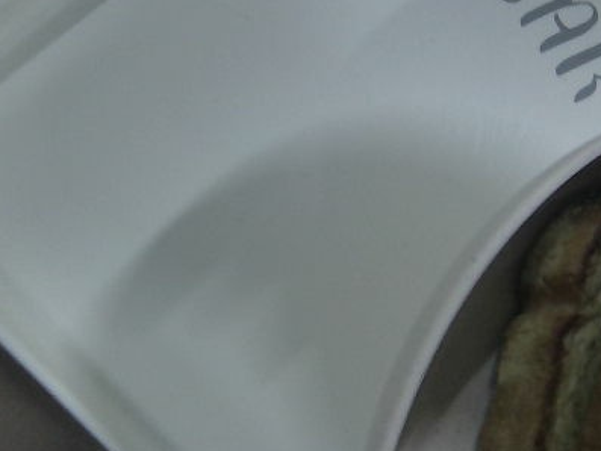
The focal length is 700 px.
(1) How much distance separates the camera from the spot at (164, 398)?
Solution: 0.20 m.
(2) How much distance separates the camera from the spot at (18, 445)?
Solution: 0.19 m.
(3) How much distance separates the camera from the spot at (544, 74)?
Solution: 0.24 m.
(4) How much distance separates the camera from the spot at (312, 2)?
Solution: 0.21 m.
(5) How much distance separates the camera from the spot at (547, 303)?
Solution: 0.17 m.
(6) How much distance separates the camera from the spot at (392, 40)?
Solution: 0.22 m.
